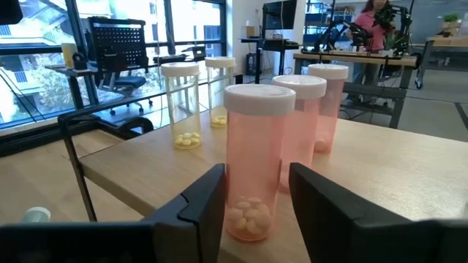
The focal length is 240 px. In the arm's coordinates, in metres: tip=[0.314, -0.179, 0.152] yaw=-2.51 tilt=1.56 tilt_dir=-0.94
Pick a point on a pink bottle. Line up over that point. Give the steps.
Pink bottle: at (254, 172)
Where the gripper would land: (260, 215)
Offset right in the picture ≈ -0.005 m
Offset up in the picture ≈ -0.017 m, after correcting for the viewing angle (in raw pixels, the point is above the landing spot)
Picture right, in the arm's axes = (cos(yaw), sin(yaw)) = (cos(-2.51), sin(-2.51)) = (-0.807, -0.590)
Picture up, in the arm's axes = (-sin(yaw), cos(yaw)) = (0.590, -0.807)
Move = offset right × picture right + offset up × picture up = -0.005 × (-0.807, -0.590) + (-0.017) × (0.590, -0.807) = (-0.006, 0.017) m
Goal = tip + move = (0.314, -0.179) + (-0.006, 0.017) = (0.308, -0.162) m
Distance to move = √((-0.006)² + 0.017²) = 0.018 m
Already lined up (within 0.02 m)? 0.018 < 0.02, so yes
